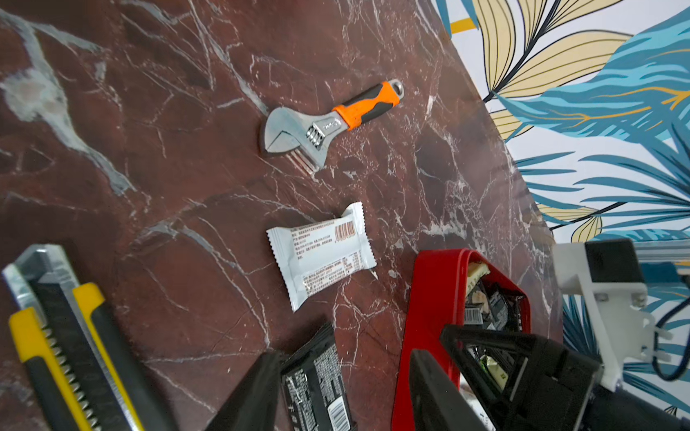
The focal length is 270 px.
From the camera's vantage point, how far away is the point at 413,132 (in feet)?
1.129

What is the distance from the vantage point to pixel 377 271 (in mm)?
272

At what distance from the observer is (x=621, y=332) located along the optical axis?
0.602 ft

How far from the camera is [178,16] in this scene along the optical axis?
6.94 inches

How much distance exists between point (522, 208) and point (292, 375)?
0.586m

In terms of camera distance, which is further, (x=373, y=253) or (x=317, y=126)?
(x=373, y=253)

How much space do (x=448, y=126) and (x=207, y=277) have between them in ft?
1.234

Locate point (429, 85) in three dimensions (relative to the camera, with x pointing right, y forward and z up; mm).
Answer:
(121, 388, 174)

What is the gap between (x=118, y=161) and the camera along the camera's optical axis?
14.8cm

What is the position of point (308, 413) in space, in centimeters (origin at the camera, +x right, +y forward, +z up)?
(-2.5, 19.1, -12.6)

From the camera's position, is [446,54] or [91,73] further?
[446,54]

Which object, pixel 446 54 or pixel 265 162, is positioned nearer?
pixel 265 162

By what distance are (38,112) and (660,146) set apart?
0.819 meters

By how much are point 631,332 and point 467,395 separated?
0.142 meters

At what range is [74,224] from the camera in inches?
5.31

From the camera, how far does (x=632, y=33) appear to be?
0.395 metres

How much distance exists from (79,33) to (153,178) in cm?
7.9

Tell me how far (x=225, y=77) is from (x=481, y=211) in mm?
410

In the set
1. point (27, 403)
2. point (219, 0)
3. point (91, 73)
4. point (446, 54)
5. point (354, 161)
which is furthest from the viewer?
point (446, 54)

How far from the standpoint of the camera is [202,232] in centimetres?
17.3

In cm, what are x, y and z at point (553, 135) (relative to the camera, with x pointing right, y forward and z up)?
(42.1, 55.4, 15.3)

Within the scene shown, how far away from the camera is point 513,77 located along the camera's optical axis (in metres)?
0.494

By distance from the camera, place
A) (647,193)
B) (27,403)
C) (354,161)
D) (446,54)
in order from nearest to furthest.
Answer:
(27,403)
(354,161)
(446,54)
(647,193)
